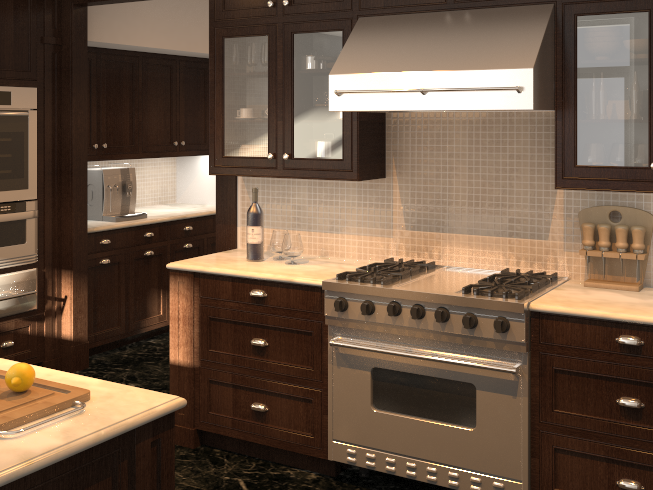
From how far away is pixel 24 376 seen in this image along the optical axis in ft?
7.46

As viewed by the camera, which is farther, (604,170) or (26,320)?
(26,320)

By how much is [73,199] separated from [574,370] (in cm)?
341

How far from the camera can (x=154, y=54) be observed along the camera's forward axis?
672cm

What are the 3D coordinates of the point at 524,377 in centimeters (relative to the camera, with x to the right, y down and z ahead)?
(78, 51, 364)

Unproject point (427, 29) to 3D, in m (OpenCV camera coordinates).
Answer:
(0.46, -0.96, 3.90)

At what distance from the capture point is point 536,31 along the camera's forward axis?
11.9 feet

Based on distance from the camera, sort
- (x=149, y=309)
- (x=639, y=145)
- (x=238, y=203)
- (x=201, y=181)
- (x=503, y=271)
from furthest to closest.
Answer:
(x=201, y=181) > (x=149, y=309) > (x=238, y=203) > (x=503, y=271) > (x=639, y=145)

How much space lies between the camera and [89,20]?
568cm

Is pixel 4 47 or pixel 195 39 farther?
pixel 195 39

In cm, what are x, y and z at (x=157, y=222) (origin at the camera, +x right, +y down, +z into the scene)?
(-124, -16, 648)

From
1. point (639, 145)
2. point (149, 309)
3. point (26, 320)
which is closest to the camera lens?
point (639, 145)

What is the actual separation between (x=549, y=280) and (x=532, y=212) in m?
0.34

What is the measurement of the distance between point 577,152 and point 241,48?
179 cm

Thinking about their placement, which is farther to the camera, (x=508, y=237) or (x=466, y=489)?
(x=508, y=237)

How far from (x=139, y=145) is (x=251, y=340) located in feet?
9.36

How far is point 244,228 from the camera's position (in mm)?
4994

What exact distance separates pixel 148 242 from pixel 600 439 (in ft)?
12.4

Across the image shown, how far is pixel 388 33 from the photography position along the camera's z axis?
398cm

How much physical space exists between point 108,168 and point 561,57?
3.76 m

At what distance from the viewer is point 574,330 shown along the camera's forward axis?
3.54 m

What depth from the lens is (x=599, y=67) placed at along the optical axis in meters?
3.66

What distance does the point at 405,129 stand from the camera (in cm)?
443
